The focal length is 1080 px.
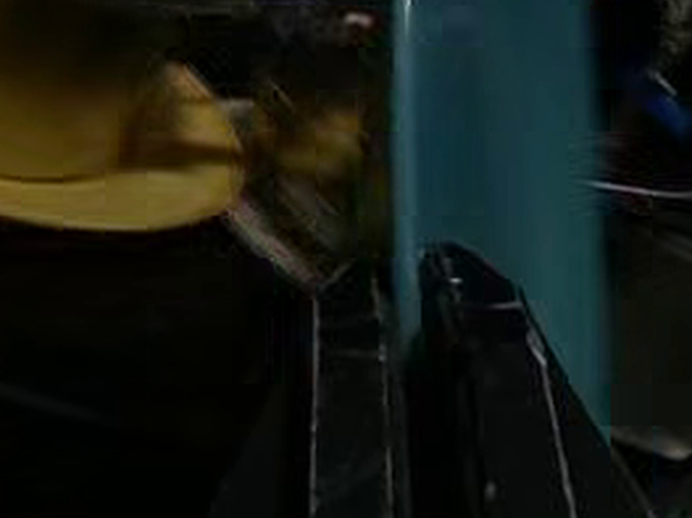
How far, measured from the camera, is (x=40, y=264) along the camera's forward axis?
29.9cm

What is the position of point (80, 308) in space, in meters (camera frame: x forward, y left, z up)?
(0.293, 0.073, -0.013)

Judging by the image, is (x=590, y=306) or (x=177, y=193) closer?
(x=590, y=306)

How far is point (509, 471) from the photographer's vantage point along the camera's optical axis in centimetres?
7.4

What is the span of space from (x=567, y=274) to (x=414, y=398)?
0.532 feet

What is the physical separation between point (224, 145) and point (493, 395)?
1.026 ft

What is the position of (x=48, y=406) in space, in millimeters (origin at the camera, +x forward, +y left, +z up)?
(259, 72, -35)

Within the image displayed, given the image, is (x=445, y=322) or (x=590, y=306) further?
(x=590, y=306)

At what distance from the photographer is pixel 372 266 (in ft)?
0.326

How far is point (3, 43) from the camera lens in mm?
287

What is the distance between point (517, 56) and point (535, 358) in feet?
0.535

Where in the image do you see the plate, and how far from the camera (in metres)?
[488,69], 0.227 metres

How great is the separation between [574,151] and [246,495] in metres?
0.188

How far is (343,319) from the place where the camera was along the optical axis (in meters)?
0.091

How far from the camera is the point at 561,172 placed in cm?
24.6

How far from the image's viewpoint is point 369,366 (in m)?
0.084

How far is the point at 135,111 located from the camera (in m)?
0.341

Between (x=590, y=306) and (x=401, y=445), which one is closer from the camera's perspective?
(x=401, y=445)
